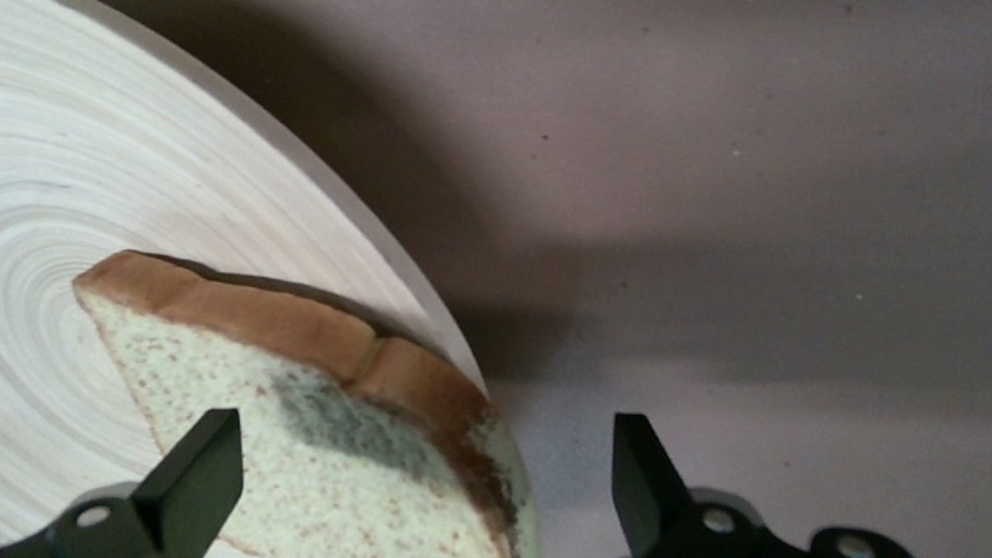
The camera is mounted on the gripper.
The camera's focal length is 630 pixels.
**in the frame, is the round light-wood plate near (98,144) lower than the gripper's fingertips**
no

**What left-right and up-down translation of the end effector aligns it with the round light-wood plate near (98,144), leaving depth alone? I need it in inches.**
left 3.5 in; up 2.9 in

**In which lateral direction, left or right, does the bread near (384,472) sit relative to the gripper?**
left

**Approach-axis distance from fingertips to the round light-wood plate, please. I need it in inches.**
0.5 in

